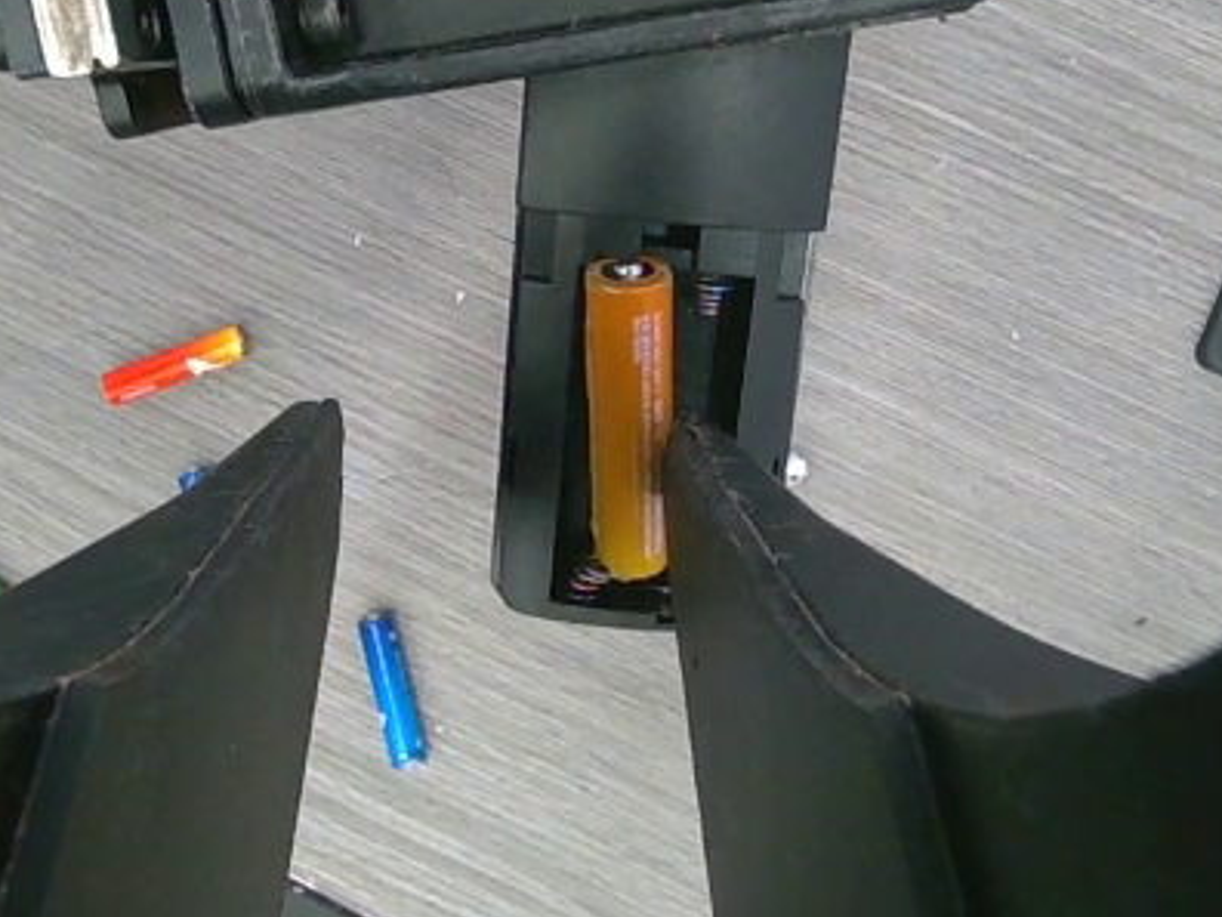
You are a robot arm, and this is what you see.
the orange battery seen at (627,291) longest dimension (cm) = 4.1
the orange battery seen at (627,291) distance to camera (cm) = 14.0
